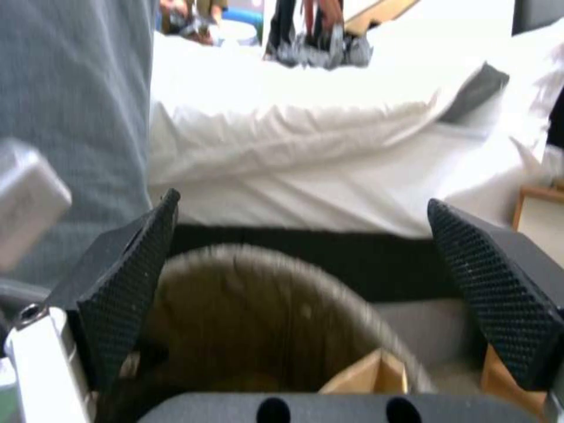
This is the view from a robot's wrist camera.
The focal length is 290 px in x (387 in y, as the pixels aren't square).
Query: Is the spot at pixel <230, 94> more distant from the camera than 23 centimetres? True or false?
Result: true
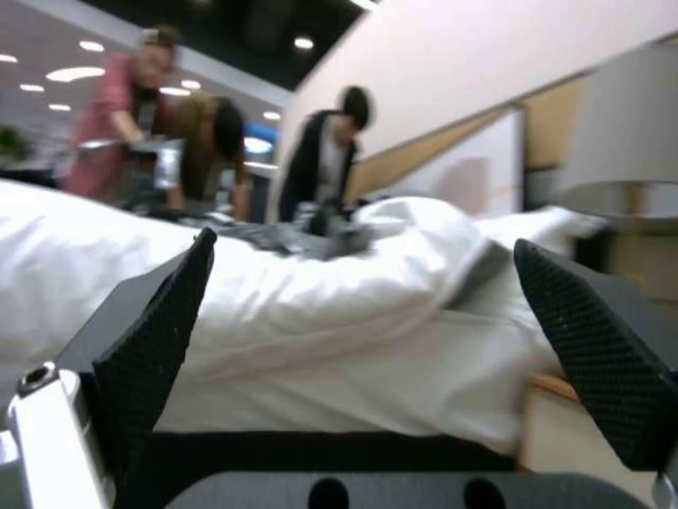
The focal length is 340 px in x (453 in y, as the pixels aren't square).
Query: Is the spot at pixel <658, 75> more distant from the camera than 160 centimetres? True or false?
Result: false
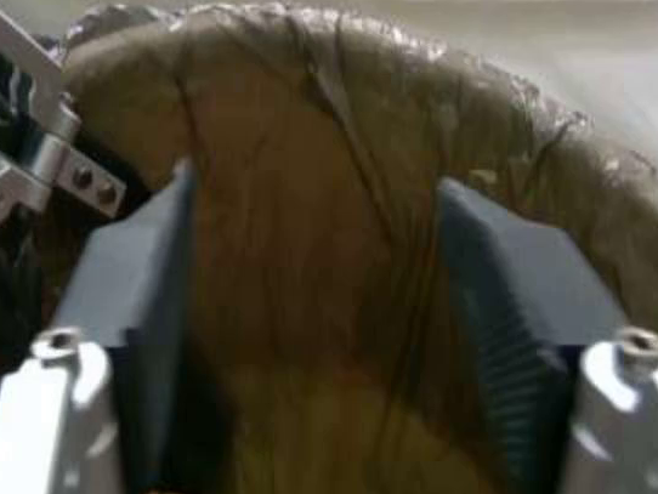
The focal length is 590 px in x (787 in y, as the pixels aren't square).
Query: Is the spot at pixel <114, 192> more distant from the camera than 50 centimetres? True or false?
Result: false
